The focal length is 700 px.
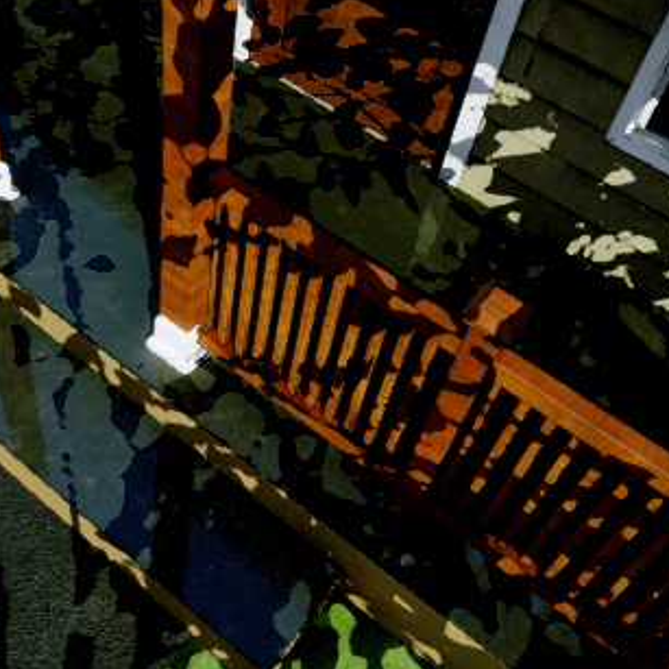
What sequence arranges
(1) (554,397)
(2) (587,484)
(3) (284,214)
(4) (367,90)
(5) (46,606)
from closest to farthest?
(1) (554,397) → (2) (587,484) → (3) (284,214) → (5) (46,606) → (4) (367,90)

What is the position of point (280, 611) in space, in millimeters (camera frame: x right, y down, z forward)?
(-154, 885, 2540)

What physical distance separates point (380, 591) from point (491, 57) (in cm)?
238

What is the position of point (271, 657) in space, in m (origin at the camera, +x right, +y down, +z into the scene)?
(-0.17, 0.99, 2.46)

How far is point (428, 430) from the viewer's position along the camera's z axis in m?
2.18

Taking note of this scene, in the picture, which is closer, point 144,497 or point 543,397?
point 543,397

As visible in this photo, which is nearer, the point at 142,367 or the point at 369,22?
the point at 142,367

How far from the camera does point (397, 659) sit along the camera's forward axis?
268cm

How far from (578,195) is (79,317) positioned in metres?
2.35

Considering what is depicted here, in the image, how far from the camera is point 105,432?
285cm

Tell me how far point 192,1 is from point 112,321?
1517 mm

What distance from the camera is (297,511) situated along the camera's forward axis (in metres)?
2.62

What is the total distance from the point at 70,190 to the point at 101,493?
1.41 m

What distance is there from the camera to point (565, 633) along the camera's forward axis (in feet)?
7.88

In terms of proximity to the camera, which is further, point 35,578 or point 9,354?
point 9,354

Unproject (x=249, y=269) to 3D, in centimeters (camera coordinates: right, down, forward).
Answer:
(-26, -23, 231)

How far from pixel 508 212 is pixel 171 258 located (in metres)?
1.99

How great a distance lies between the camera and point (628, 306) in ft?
11.2

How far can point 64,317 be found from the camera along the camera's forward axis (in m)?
2.90

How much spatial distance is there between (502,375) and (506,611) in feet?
3.23

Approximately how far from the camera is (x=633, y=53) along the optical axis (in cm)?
278

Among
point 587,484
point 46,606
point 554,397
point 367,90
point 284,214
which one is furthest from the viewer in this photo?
point 367,90

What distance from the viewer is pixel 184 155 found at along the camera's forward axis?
208 centimetres
